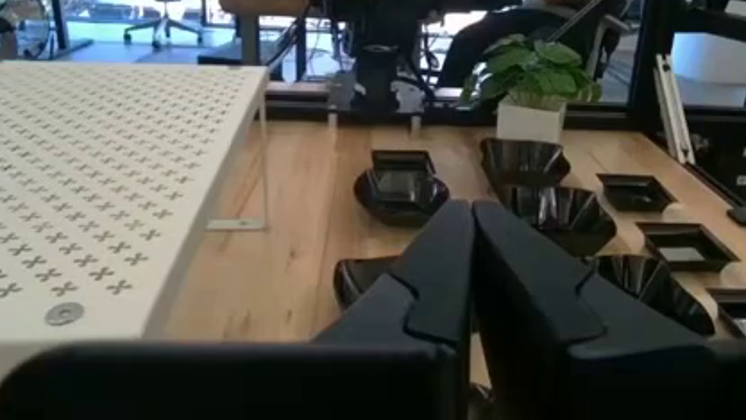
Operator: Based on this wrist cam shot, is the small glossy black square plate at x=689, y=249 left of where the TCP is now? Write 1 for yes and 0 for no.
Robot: 0
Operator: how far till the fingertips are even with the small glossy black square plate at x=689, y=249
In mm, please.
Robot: 328
